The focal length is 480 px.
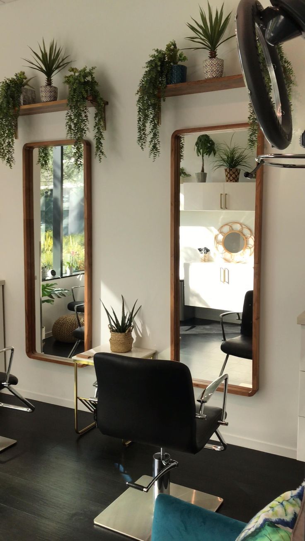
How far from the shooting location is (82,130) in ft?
10.8

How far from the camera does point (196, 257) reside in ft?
10.2

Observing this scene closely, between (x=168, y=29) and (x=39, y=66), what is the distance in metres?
1.07

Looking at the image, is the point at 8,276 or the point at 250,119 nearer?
the point at 250,119

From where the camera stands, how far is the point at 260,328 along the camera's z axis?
2943 mm

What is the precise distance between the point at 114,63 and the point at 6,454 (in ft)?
8.67

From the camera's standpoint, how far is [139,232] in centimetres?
329

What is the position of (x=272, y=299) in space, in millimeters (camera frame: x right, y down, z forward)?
(723, 175, 2895)

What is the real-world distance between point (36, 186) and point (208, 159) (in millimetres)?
1440

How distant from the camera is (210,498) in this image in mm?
2459

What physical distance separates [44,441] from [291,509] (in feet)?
8.01

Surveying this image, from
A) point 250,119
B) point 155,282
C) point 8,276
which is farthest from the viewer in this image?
point 8,276

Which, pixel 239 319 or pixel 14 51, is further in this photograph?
pixel 14 51

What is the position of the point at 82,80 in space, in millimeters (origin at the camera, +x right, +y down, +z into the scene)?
(-462, -1261, 3186)

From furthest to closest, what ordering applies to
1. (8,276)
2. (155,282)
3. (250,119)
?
(8,276) → (155,282) → (250,119)

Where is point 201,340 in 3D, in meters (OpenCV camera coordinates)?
(0.32, 0.46, 3.16)

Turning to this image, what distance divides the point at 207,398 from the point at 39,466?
1239 millimetres

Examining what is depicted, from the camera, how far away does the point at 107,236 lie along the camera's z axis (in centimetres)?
342

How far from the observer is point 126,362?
205 cm

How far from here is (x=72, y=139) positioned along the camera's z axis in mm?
3463

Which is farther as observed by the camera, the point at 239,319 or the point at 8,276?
the point at 8,276

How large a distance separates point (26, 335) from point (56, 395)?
526 mm

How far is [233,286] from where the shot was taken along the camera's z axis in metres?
3.03
